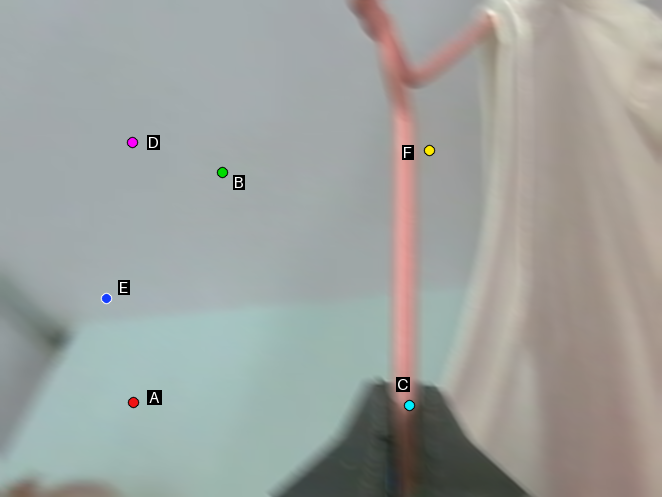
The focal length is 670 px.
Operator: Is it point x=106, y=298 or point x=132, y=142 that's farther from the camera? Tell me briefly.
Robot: Point x=106, y=298 is deeper.
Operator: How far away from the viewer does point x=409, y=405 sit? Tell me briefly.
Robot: 120 mm or so.
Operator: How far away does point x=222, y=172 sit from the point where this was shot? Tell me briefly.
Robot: Maybe 769 mm.
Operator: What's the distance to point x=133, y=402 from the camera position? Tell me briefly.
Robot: It's about 899 mm away.
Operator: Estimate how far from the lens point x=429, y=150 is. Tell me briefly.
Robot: Maybe 684 mm.
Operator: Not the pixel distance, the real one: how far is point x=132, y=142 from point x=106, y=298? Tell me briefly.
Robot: Close to 321 mm.
